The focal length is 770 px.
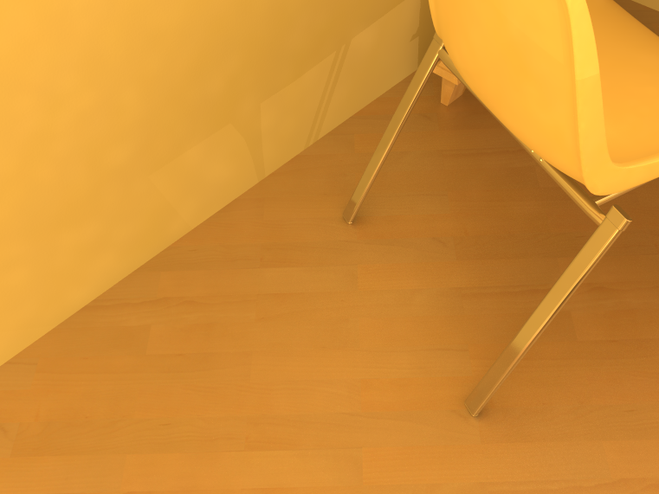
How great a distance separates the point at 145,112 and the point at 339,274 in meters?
0.49

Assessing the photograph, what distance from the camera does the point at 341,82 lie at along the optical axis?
1.74 m

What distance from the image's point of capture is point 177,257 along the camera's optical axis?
1.59 meters

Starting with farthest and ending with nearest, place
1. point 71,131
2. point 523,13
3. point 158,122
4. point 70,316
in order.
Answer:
point 70,316 → point 158,122 → point 71,131 → point 523,13

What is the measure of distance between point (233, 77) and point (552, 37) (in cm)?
73

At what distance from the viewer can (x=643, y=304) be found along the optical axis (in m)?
1.45

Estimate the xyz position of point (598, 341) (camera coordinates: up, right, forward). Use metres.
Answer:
(-0.17, 0.49, 1.41)

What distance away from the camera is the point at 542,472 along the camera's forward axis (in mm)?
1259

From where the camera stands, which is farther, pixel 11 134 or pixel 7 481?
pixel 7 481

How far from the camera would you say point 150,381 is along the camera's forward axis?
1412mm

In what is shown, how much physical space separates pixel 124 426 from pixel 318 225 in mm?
556

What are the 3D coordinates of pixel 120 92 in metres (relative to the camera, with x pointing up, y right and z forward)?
(0.26, -0.35, 1.30)

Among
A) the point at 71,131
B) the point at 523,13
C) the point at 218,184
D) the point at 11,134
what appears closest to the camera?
the point at 523,13

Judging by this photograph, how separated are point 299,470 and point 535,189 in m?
0.79

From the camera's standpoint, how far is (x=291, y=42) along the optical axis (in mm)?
1543

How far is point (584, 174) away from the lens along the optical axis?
1.04 m

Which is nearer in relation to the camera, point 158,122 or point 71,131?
point 71,131

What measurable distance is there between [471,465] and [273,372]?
0.38 meters

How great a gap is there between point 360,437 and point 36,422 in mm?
570

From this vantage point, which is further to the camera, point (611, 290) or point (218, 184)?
point (218, 184)

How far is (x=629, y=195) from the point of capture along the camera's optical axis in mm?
1625

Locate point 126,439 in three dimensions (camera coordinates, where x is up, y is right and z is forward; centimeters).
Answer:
(-33, -35, 134)

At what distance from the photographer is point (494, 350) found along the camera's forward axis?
55.4 inches
